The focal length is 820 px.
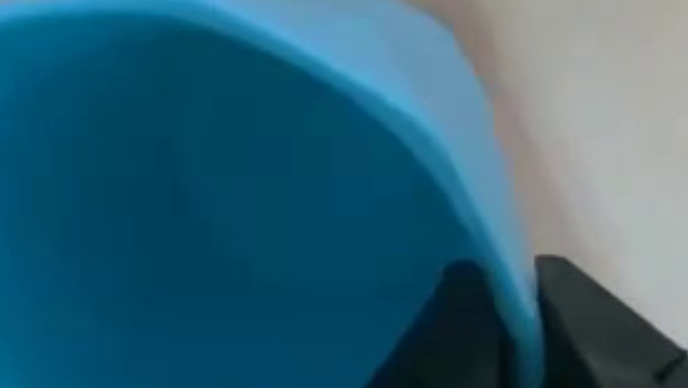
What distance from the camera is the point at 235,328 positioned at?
171mm

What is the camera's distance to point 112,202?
0.519 ft

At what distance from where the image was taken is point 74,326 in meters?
0.149

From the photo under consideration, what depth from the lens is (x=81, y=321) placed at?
5.92 inches

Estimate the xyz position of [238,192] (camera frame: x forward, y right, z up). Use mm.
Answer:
(179, -22, 0)

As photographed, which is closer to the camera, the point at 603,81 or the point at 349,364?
the point at 349,364

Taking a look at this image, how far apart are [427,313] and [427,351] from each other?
0.010 meters

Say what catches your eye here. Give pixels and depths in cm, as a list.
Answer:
- light blue mug [124,238]: 16.2 cm

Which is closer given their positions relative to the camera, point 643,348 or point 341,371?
point 643,348

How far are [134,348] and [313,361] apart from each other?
0.116ft

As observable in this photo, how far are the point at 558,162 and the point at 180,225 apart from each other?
0.298ft

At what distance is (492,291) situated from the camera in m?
0.093

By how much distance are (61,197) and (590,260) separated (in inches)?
5.09

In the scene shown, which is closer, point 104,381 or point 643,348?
point 643,348

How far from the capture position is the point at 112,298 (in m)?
0.157

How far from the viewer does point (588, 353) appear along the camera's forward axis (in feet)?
0.249

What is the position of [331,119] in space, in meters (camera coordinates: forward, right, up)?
(0.171, -0.002, 0.016)

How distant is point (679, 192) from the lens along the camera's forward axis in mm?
197
